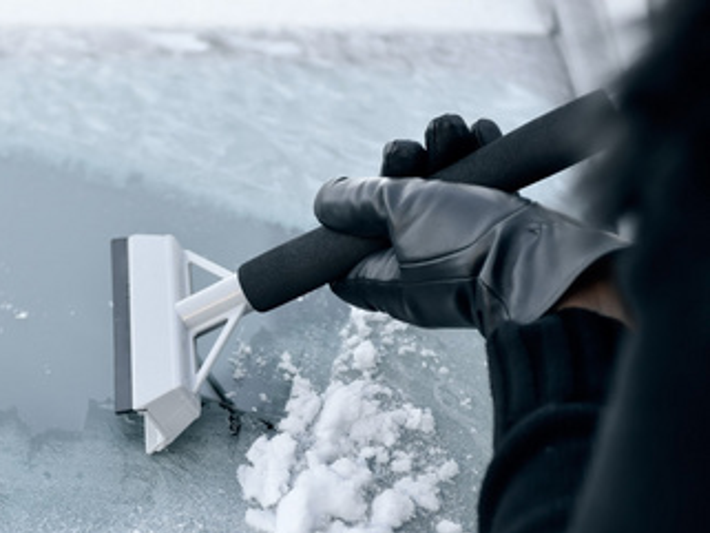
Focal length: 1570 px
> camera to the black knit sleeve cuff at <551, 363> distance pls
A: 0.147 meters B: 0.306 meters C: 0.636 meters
C
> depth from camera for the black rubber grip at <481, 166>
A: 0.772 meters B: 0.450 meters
A
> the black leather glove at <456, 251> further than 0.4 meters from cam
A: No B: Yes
B
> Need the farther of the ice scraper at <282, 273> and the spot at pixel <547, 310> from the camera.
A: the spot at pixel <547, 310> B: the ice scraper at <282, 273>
B
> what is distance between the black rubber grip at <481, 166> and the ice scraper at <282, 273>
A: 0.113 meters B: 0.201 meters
A
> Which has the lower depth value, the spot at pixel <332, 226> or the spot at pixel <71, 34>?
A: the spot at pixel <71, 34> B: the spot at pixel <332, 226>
B
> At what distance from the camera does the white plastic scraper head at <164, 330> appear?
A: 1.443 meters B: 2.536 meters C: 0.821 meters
C
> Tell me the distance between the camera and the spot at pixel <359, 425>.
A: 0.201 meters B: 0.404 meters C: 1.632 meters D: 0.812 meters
D
